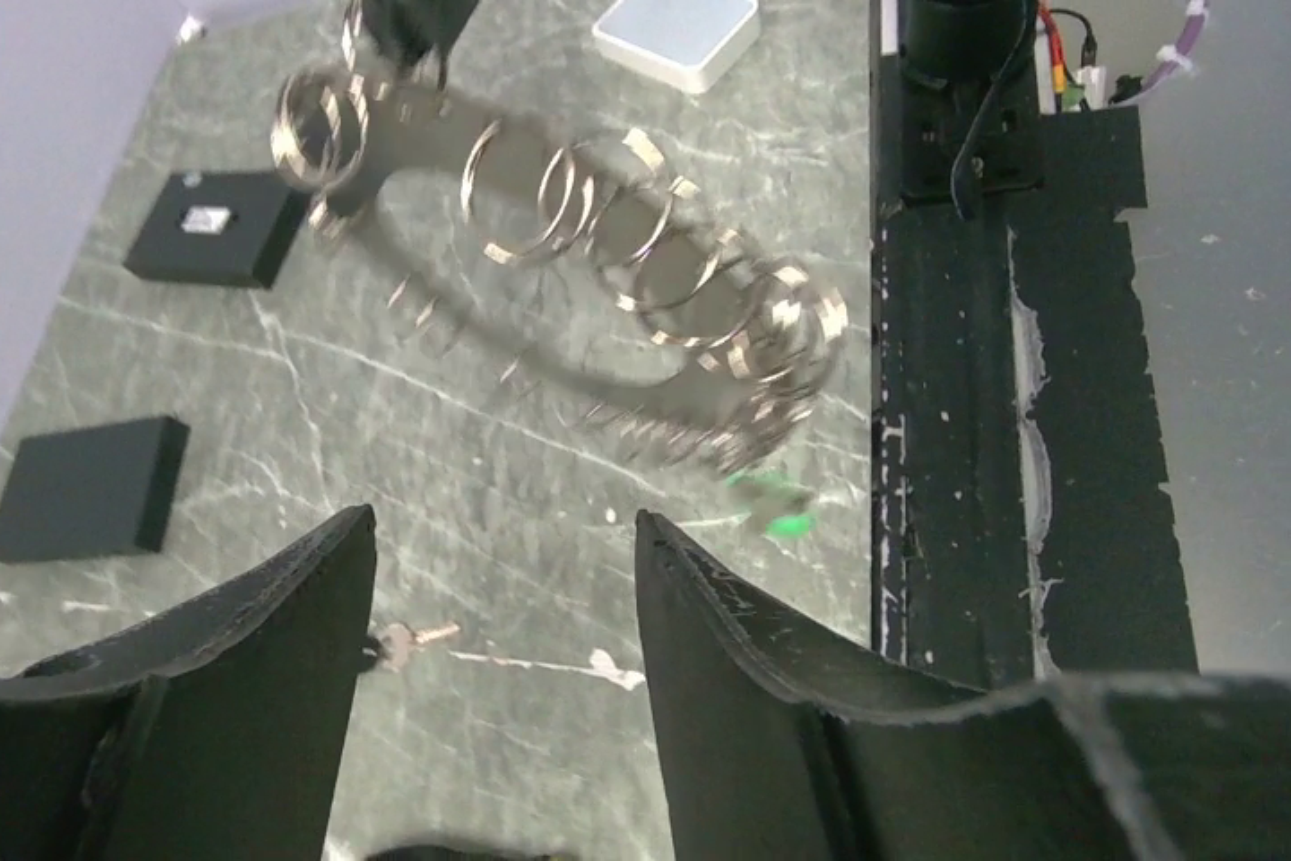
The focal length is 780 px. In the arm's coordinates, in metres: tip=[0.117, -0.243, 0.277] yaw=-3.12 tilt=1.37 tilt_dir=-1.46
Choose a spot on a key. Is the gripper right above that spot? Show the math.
Key: pixel (400, 641)
Spot straight below the gripper: (724, 704)
Offset right in the image: about -0.181 m
Offset up in the image: about 0.041 m
Image right, in the arm's axes = (cos(yaw), sin(yaw)) = (cos(-3.12), sin(-3.12)) = (-1.000, -0.022)
Image up, in the arm's axes = (-sin(yaw), cos(yaw)) = (0.022, -1.000)
Move = offset right * image right + offset up * image up = -0.181 * (-1.000, -0.022) + 0.041 * (0.022, -1.000) = (0.182, -0.037) m
Goal = tip + move = (0.117, -0.243) + (0.182, -0.037) = (0.299, -0.280) m
Distance to move = sqrt(0.182^2 + (-0.037)^2) = 0.186 m
Lined up (within 0.02 m)? 0.186 >= 0.02, so no
